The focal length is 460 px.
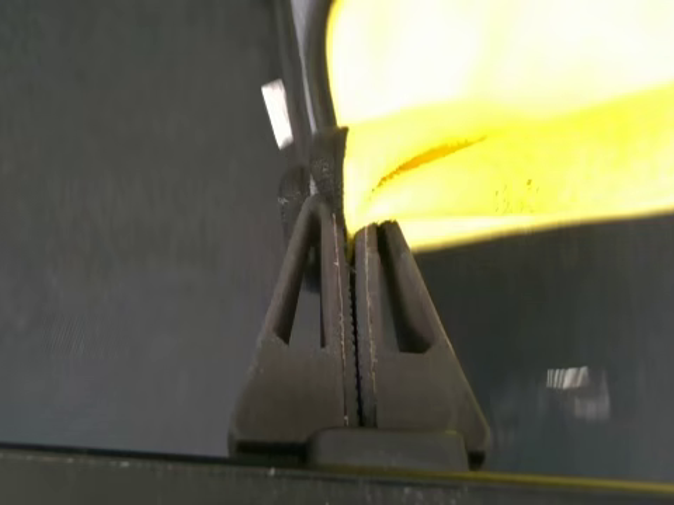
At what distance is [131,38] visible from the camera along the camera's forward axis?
20.9cm

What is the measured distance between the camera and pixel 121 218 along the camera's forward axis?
0.230 meters

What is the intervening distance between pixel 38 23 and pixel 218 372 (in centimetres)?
20.1

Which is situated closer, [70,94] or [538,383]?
[70,94]

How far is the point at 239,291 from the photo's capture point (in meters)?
0.239

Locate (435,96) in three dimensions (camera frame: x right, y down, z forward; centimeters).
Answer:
(4.5, -7.1, 21.0)

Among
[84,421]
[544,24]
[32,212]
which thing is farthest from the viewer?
[84,421]

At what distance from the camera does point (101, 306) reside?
0.242 meters

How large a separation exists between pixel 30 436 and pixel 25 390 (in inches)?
1.32

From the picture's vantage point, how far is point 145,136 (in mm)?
220

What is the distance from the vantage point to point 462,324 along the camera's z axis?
0.798ft

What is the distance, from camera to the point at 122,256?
0.235m

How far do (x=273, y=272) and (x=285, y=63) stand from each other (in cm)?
10.3

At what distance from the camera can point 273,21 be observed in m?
0.207

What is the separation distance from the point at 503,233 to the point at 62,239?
9.07 inches

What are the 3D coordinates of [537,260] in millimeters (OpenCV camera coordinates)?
(99, 4, 234)

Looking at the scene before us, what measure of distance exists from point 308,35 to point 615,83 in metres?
0.140

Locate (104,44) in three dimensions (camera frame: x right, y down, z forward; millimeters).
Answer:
(-112, -101, 210)

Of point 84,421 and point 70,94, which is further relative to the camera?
point 84,421

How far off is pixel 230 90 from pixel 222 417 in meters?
0.180

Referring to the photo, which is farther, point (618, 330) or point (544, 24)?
point (618, 330)

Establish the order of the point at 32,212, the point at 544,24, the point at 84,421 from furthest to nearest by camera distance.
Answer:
1. the point at 84,421
2. the point at 32,212
3. the point at 544,24

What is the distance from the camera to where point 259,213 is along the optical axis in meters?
0.229
